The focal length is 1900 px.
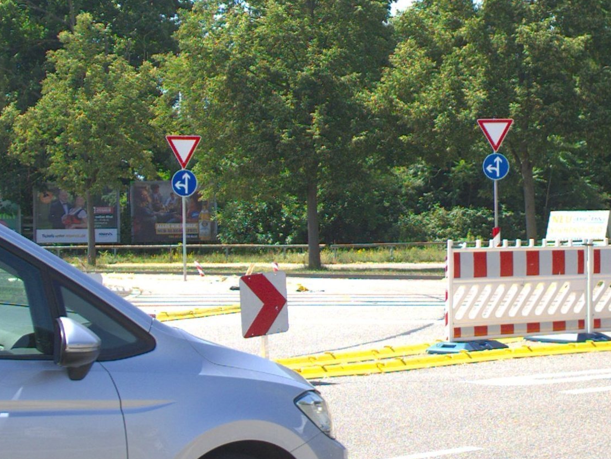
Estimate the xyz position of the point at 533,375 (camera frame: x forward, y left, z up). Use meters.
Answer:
(16.22, -1.95, -1.24)

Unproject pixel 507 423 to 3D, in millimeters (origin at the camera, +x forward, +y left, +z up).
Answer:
(12657, -1350, -1287)

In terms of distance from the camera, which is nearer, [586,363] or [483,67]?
[586,363]

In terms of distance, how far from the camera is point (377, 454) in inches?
435

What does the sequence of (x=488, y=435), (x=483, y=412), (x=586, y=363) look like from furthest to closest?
1. (x=586, y=363)
2. (x=483, y=412)
3. (x=488, y=435)

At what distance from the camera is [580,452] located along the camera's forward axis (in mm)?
11425

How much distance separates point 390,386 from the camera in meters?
15.2

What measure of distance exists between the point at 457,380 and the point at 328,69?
42.7 m

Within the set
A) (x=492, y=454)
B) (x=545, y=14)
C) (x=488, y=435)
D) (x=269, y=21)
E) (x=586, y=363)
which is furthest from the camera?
(x=269, y=21)

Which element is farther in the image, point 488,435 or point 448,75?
point 448,75

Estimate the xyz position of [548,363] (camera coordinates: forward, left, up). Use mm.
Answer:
(17297, -2216, -1208)

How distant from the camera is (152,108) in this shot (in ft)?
216

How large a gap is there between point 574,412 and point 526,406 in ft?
1.63

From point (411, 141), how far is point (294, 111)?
521 centimetres

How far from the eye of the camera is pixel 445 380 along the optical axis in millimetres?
15956

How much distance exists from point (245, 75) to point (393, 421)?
149 ft

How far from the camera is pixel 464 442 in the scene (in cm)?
1176

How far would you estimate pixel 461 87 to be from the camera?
2146 inches

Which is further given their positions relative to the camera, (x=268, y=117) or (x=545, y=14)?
(x=268, y=117)

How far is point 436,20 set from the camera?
5663 centimetres

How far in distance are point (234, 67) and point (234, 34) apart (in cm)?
102

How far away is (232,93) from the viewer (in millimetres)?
59564

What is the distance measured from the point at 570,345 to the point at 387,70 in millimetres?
45482
